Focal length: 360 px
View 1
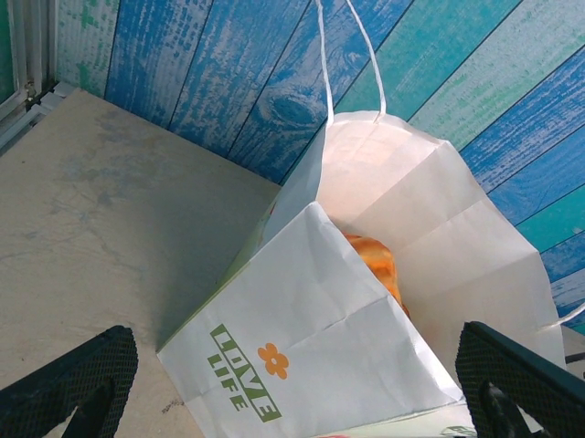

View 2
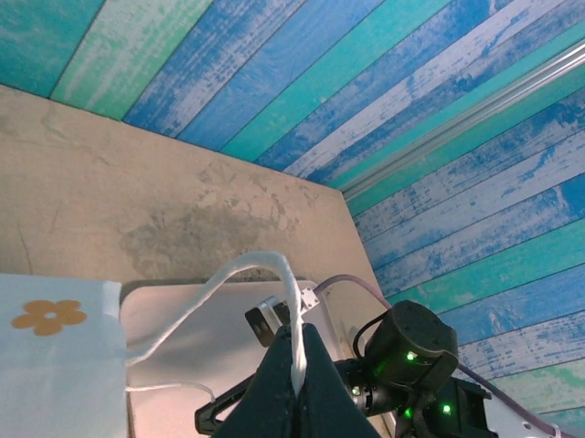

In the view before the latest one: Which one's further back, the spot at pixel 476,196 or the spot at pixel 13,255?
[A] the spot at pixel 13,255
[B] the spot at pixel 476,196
[A] the spot at pixel 13,255
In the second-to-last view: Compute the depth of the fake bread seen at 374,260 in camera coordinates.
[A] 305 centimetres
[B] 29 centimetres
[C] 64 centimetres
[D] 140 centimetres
[B] 29 centimetres
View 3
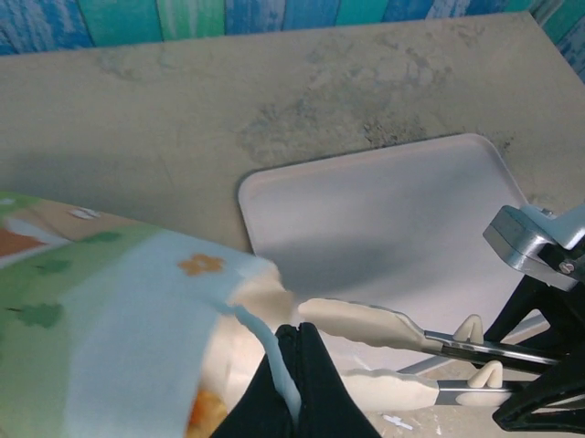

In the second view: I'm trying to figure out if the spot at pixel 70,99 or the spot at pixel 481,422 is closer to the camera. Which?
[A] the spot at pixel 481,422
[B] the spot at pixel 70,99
[A] the spot at pixel 481,422
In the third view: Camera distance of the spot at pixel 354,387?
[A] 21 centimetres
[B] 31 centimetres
[A] 21 centimetres
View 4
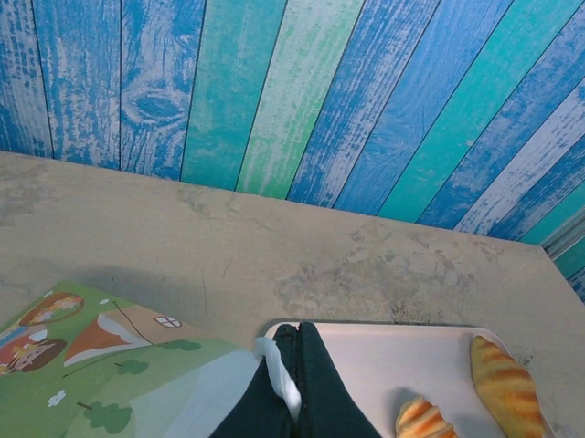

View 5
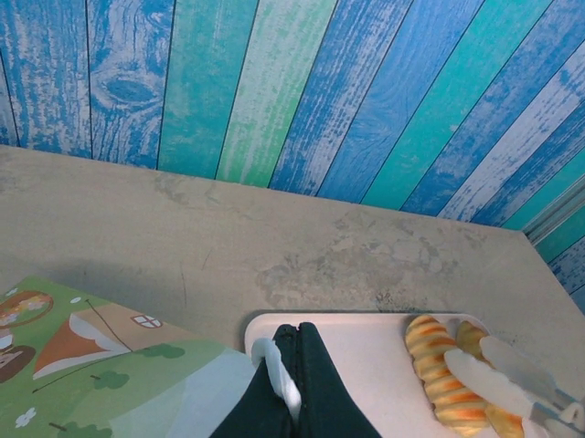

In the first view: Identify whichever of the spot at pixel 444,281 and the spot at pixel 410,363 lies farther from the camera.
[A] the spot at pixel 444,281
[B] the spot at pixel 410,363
[A] the spot at pixel 444,281
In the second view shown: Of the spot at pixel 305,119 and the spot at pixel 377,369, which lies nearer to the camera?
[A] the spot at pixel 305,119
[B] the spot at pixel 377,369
[B] the spot at pixel 377,369
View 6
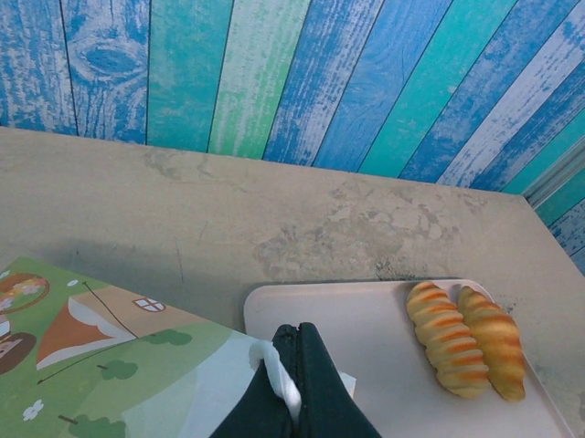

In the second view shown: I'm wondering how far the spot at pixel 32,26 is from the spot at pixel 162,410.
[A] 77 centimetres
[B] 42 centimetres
[B] 42 centimetres
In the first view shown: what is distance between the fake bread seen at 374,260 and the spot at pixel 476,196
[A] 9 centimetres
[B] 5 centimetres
[A] 9 centimetres
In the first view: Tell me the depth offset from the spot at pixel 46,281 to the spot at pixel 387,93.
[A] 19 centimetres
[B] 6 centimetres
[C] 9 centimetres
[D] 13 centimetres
[D] 13 centimetres
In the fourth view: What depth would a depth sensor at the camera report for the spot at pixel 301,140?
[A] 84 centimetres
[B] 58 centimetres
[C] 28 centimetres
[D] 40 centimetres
[B] 58 centimetres
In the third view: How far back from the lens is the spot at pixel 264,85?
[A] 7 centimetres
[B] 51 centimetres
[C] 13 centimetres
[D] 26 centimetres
[B] 51 centimetres
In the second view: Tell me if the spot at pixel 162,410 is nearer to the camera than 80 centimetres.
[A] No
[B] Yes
[B] Yes
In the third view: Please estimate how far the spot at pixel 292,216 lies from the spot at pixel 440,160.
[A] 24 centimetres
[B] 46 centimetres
[A] 24 centimetres
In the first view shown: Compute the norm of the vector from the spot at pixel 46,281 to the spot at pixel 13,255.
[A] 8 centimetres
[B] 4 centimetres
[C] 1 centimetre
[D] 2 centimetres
[B] 4 centimetres
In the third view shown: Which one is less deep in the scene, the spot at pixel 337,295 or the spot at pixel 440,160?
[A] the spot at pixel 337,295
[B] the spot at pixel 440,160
[A] the spot at pixel 337,295
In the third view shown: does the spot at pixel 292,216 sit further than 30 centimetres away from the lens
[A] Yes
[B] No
[A] Yes
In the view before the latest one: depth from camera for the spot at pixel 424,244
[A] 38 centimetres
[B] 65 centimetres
[B] 65 centimetres
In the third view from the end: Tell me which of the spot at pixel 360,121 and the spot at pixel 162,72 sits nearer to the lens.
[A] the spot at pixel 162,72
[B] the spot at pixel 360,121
[A] the spot at pixel 162,72
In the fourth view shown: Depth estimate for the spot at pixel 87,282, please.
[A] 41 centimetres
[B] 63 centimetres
[A] 41 centimetres
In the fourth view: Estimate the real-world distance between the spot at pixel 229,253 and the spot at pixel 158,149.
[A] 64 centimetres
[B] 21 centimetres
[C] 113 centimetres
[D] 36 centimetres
[B] 21 centimetres
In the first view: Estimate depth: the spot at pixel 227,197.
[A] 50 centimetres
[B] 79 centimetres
[A] 50 centimetres
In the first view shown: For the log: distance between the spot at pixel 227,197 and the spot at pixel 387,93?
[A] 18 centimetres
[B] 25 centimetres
[B] 25 centimetres
